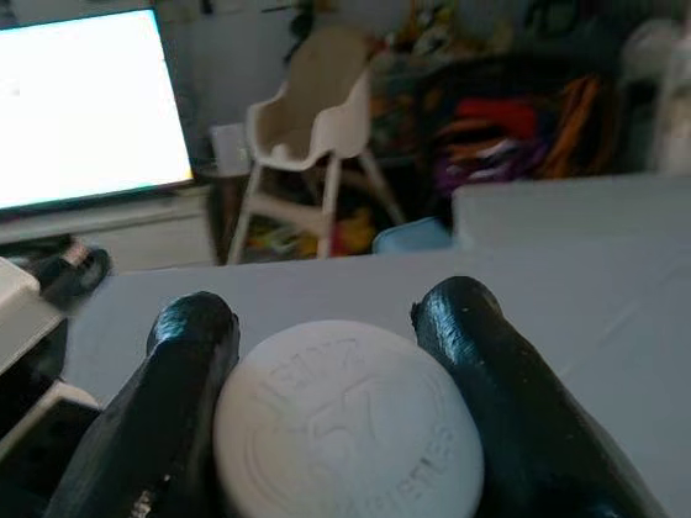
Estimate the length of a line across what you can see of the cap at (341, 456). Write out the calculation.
Physical size ≈ 3.6 cm
Edge pixels: (215, 456), (483, 456)
Size in pixels = 483 − 215 = 268 px
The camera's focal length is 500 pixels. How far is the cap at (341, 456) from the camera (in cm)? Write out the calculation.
Depth = focal length × physical size / size in pixels = 500 × 3.6 / 268 = 6.7 cm
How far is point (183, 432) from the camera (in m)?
0.06
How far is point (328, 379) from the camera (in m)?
0.07
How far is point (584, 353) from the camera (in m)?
0.31
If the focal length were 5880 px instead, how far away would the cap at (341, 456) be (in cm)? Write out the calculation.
Depth = focal length × physical size / size in pixels = 5880 × 3.6 / 268 = 79.0 cm
